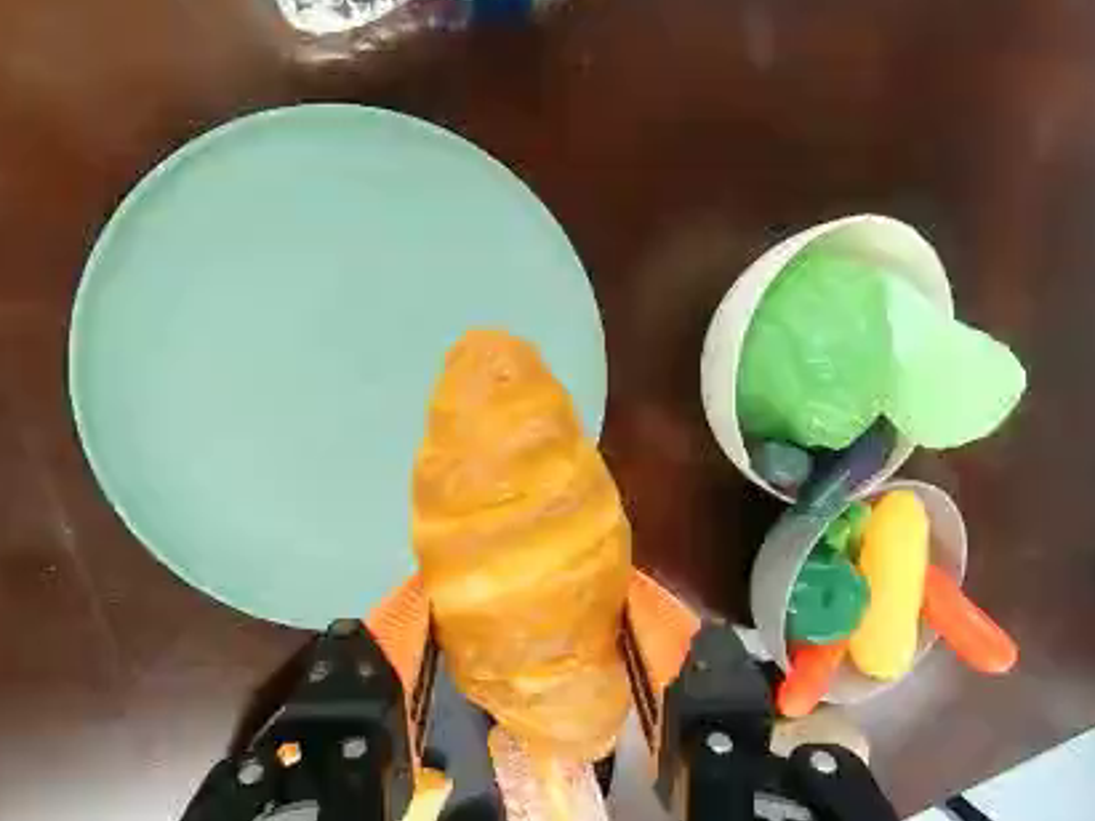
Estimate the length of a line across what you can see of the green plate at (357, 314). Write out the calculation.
Real span ≈ 24.3 cm
Endpoints: (113, 501), (526, 186)
Span in the image = √((526 − 113)² + (501 − 186)²) = 519 px
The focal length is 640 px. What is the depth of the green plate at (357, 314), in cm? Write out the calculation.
Depth = focal length × real span / span in the image = 640 × 24.3 / 519 = 30.0 cm
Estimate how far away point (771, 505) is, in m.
0.456
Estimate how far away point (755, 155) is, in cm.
37.0
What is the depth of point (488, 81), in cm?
30.7
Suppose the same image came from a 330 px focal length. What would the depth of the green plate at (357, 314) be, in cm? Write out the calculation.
Depth = focal length × real span / span in the image = 330 × 24.3 / 519 = 15.5 cm
